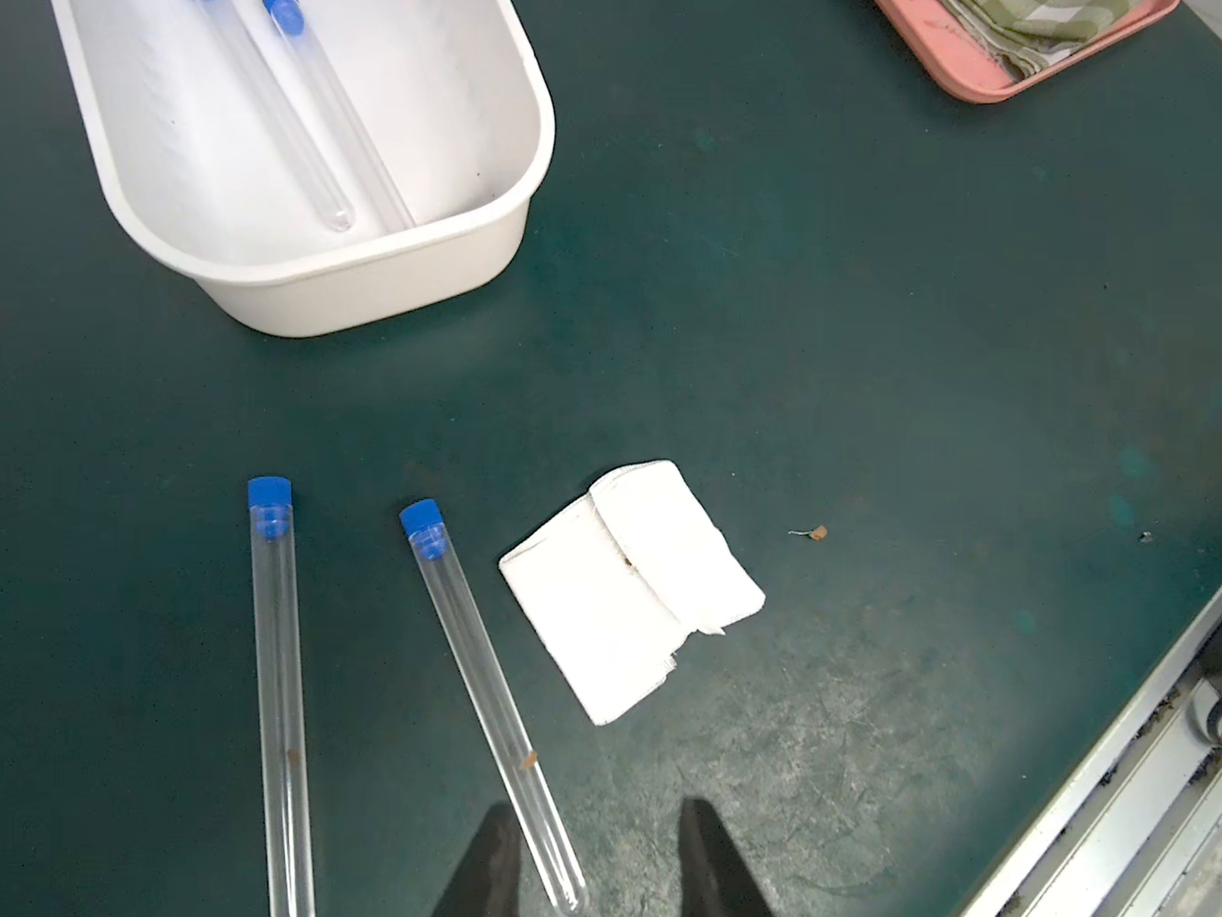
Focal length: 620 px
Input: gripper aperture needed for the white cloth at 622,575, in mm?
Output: It's about 89 millimetres across.
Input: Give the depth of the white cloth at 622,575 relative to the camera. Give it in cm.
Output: 26.7 centimetres, roughly.
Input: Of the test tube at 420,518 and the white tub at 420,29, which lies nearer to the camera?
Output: The test tube is closer.
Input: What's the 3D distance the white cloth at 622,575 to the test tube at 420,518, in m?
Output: Best guess: 0.087 metres.
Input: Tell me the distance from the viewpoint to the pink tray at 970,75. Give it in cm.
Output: Its depth is about 36.9 centimetres.
